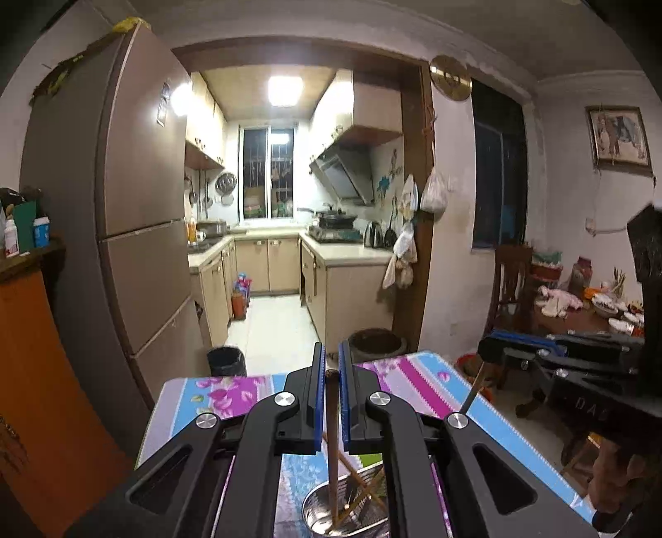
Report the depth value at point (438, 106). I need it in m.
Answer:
The distance between the lens and point (438, 106) is 1.18 meters.
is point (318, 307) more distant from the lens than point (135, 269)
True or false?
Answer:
true
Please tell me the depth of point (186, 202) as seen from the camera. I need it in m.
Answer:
Point (186, 202) is at a depth of 2.45 meters.
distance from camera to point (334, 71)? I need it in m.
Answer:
Measured from the camera, point (334, 71) is 1.64 meters away.
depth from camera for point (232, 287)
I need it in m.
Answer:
Point (232, 287) appears at a camera distance of 2.56 meters.
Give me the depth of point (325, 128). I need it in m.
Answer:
The depth at point (325, 128) is 2.07 meters.
